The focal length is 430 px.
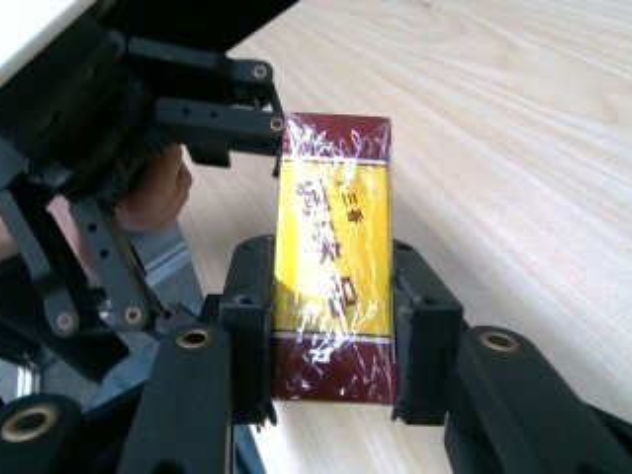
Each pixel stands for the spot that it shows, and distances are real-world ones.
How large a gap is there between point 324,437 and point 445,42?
10.96 inches

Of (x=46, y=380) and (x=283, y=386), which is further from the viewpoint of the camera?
(x=46, y=380)

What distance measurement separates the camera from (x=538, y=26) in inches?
11.38

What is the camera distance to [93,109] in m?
0.148

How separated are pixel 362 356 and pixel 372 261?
2.0 cm

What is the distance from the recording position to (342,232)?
0.094m

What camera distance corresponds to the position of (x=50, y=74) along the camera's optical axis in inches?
5.03

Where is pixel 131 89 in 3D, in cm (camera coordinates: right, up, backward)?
(-6.7, 5.4, -15.1)

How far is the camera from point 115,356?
19.89 inches

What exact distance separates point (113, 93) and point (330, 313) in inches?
4.71

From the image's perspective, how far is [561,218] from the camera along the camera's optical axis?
0.208m

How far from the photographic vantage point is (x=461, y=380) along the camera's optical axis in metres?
0.075

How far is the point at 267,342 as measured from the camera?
0.080 meters

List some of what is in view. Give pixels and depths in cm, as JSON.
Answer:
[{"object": "box", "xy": [334, 216], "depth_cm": 9.5}]

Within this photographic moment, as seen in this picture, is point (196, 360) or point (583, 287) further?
point (583, 287)

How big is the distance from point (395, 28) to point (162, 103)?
263 millimetres

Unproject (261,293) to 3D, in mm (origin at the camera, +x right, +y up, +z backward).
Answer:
(-10, -11, -80)

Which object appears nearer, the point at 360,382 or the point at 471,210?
the point at 360,382
